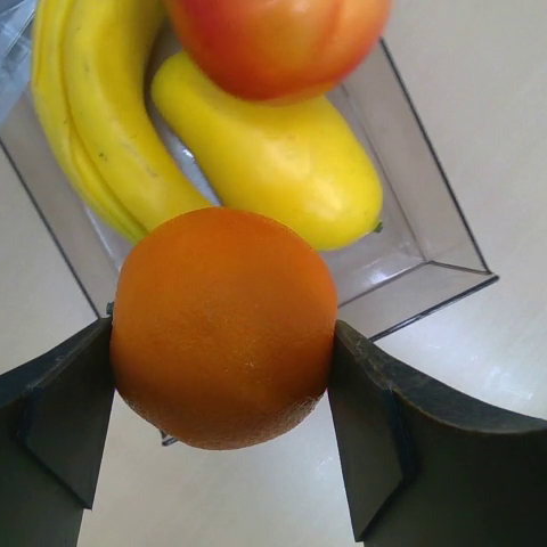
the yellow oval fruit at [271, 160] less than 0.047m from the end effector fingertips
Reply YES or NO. NO
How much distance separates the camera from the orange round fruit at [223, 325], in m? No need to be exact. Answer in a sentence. Its depth is about 0.11m.
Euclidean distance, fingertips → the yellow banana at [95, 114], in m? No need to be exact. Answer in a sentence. That's about 0.10m.
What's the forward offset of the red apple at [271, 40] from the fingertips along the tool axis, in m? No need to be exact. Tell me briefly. 0.06m in the pointing direction.
